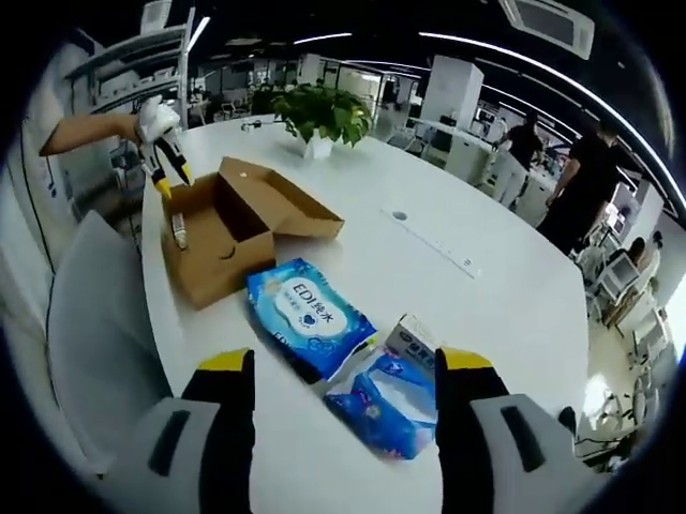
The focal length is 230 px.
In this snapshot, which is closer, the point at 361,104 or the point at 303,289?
the point at 303,289

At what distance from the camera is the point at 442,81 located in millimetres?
3814

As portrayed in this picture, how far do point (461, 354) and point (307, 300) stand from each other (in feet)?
0.785

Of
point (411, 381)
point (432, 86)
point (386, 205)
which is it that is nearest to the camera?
point (411, 381)

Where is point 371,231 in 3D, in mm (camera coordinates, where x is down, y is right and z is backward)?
(-48, 61, -504)

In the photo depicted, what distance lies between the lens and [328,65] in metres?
4.729

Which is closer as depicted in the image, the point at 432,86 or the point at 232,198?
the point at 232,198

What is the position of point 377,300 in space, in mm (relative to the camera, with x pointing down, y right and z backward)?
(78, 56, -367)

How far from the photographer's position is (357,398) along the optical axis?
0.678ft

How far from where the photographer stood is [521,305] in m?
0.390

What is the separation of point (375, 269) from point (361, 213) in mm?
186

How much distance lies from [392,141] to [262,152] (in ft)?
7.696

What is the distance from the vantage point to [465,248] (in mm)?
510

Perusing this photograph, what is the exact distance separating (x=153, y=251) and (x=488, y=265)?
2.562 ft

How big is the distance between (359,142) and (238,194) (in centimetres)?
86.9

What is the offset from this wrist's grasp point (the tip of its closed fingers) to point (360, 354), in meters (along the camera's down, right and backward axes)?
(0.085, 0.011, -0.161)

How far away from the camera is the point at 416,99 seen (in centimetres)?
457.2

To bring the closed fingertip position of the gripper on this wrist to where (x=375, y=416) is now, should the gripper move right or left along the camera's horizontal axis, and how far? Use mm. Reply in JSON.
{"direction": "right", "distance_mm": 21}

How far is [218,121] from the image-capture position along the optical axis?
13.278ft

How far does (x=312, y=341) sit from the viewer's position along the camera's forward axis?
0.255 meters

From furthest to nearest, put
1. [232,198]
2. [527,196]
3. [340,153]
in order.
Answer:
[527,196] → [340,153] → [232,198]

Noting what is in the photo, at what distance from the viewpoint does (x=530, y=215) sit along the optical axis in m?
2.063

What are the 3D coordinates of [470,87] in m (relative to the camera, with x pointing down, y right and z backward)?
(-3.845, 2.910, -3.547)

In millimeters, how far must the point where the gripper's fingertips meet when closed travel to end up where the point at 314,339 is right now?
147

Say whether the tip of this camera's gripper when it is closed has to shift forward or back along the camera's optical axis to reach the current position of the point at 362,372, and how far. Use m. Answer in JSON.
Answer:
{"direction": "forward", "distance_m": 0.099}

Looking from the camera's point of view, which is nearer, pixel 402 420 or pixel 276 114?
pixel 402 420

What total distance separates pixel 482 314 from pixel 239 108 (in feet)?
19.423
